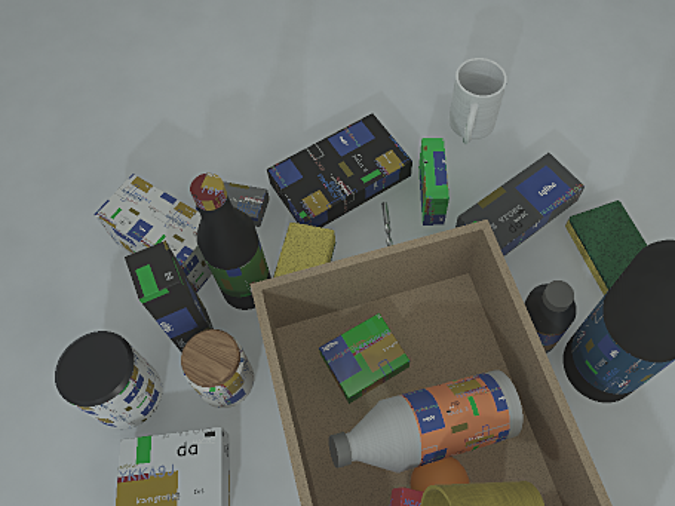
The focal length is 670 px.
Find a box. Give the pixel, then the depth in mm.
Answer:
[172, 478], 696 mm

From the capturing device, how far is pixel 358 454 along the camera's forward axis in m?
0.643

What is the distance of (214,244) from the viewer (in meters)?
0.677

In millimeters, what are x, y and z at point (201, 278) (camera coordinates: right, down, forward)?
(-159, 28, 817)

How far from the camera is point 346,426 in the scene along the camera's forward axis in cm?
74.9

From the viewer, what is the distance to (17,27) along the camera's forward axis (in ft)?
3.373

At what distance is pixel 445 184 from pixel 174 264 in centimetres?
33.3

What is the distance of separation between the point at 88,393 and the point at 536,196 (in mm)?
543

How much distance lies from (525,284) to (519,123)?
24.4cm

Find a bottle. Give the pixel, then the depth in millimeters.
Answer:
(432, 423), 642 millimeters

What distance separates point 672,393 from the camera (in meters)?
0.746

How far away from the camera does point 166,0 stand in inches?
41.05

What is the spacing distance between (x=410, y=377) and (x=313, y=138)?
35.2 centimetres

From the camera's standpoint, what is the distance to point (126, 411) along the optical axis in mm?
715

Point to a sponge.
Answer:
[606,241]

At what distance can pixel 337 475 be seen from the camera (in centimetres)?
72.8

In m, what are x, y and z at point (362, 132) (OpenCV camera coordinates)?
(0.033, -0.158, 0.874)

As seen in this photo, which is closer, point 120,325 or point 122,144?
point 120,325
